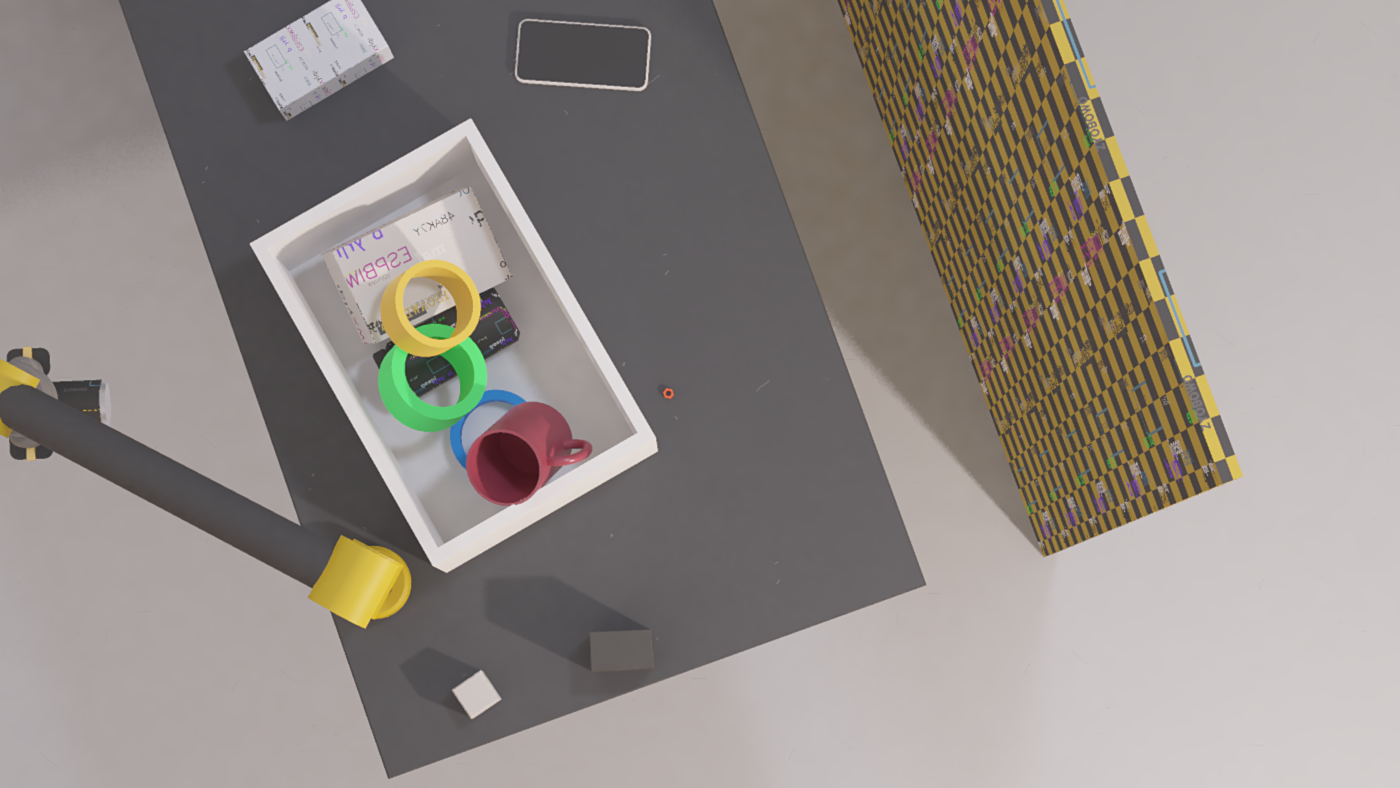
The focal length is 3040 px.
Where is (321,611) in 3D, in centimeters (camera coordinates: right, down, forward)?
(-51.3, 29.5, 411.9)

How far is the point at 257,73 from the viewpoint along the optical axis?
3.238 metres

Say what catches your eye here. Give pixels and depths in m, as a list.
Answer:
- mug (522, 453): 3.178 m
- box (409, 245): 3.166 m

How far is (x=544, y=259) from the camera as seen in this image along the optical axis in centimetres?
310.9

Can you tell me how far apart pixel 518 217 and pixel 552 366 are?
217mm

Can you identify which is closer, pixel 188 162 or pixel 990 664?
pixel 188 162

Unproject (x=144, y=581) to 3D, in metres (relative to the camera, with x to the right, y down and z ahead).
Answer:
(-0.753, 0.254, 4.122)

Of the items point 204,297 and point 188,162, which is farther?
point 204,297

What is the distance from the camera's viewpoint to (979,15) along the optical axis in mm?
3115

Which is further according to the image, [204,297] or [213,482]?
[204,297]

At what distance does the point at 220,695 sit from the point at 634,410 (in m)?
1.232

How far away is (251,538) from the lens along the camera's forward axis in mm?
2736

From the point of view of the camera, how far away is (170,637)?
411.5 centimetres

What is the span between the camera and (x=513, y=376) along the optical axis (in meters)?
3.264

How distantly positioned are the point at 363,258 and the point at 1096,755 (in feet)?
4.727

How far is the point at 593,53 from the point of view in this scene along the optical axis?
329.4 centimetres

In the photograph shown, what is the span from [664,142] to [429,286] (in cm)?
31.5

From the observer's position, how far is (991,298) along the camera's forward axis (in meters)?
3.747
